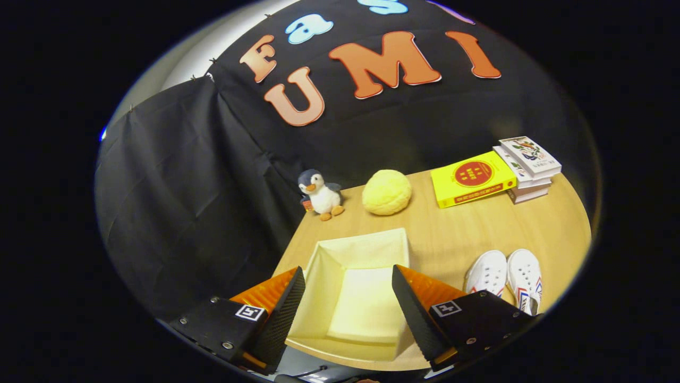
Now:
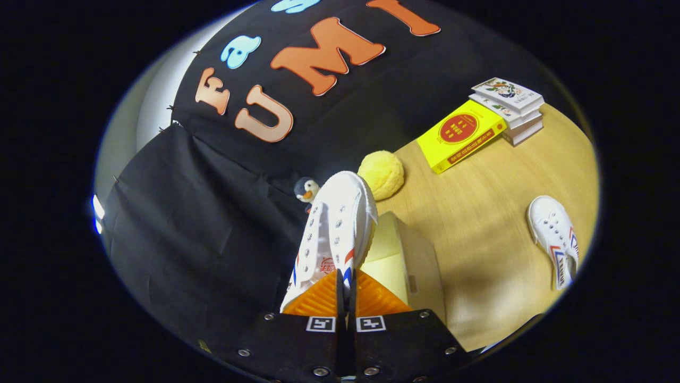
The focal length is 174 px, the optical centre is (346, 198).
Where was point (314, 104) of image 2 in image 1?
[349, 104]
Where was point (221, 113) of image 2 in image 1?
[257, 80]
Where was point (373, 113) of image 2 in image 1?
[402, 132]
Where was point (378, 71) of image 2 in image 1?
[423, 96]
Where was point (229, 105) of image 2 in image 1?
[269, 76]
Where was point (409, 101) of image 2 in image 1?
[439, 133]
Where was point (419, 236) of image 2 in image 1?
[412, 257]
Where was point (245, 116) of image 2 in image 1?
[278, 91]
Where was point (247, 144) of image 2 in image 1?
[266, 118]
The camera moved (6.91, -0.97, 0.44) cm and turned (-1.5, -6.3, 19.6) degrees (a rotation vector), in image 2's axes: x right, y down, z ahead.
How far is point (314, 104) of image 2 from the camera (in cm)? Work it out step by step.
Match in image 1: (349, 104)
Lens distortion: too large to triangulate
Depth ≈ 61.5 cm
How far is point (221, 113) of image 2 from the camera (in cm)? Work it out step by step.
Match in image 1: (257, 80)
Lens distortion: too large to triangulate
Depth ≈ 65.3 cm
